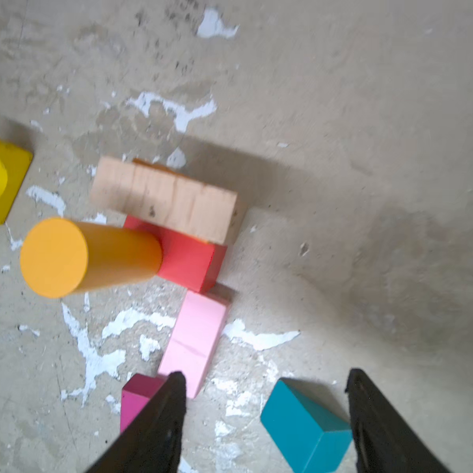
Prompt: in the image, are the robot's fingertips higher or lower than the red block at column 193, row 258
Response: Lower.

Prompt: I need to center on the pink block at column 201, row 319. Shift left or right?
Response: Left.

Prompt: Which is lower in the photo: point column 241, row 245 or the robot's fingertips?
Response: The robot's fingertips.

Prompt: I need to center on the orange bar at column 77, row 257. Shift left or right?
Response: Left.

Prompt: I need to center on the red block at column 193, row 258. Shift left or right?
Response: Left.

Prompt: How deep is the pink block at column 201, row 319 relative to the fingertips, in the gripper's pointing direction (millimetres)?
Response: 70 millimetres.

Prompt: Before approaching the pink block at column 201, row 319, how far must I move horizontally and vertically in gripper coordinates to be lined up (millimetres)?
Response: Left: 40 millimetres, down: 36 millimetres.

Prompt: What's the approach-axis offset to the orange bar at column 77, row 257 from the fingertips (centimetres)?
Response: 2.7 centimetres.

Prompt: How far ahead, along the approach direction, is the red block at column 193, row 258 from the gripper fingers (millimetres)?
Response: 75 millimetres.

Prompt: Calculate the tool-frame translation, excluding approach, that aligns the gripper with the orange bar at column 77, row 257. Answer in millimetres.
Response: Left: 71 millimetres, up: 35 millimetres.

